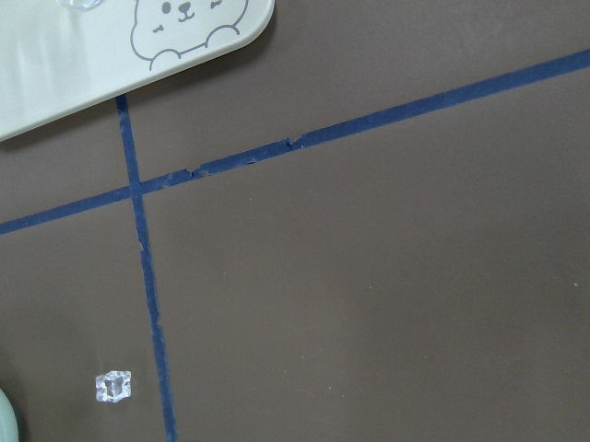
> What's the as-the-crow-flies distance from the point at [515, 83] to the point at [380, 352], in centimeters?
18.5 centimeters
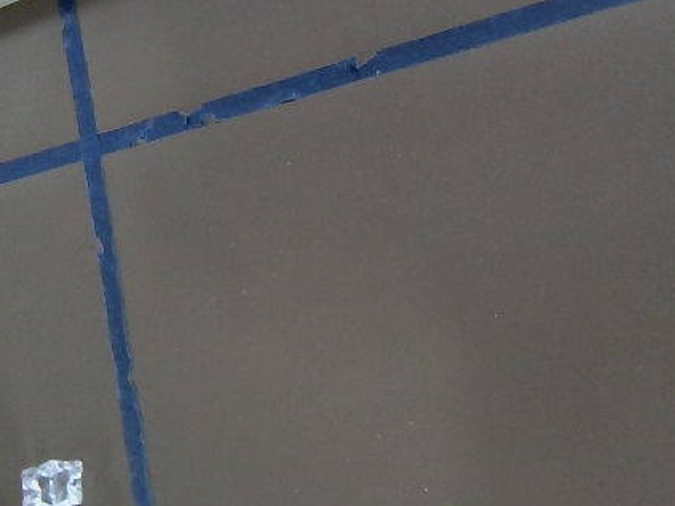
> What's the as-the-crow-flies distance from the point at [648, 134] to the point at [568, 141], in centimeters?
2.8 centimeters
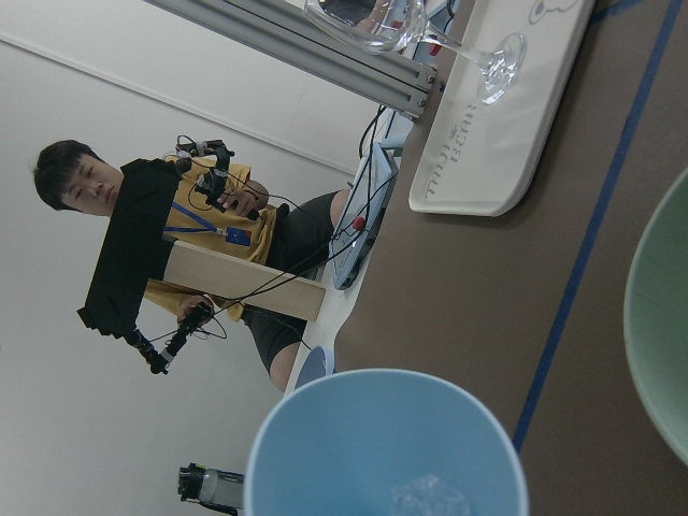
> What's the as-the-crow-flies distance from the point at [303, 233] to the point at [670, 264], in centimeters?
139.2 centimeters
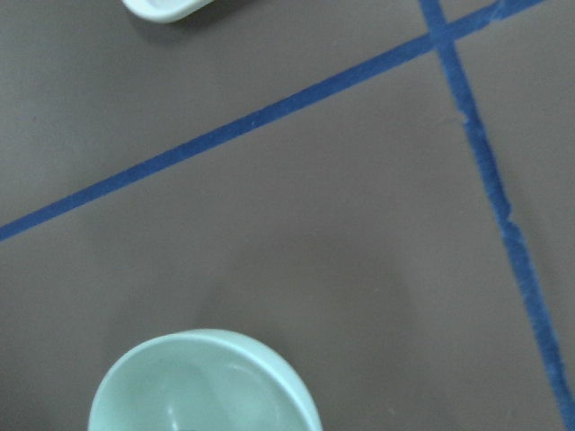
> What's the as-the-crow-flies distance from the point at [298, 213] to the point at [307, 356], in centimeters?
8.8 centimeters
